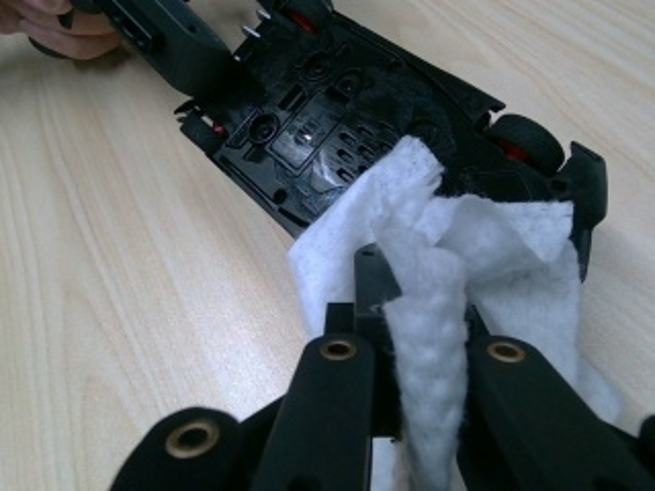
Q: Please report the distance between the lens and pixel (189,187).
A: I'd estimate 186 millimetres.
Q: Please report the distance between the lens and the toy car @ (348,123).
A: I'd estimate 133 millimetres.
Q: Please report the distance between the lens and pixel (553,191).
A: I'd estimate 91 millimetres.
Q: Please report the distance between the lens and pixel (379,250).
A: I'd estimate 86 millimetres.
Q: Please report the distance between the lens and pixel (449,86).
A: I'd estimate 120 millimetres.
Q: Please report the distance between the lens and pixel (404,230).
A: I'd estimate 84 millimetres.
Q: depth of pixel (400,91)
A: That's 130 millimetres.
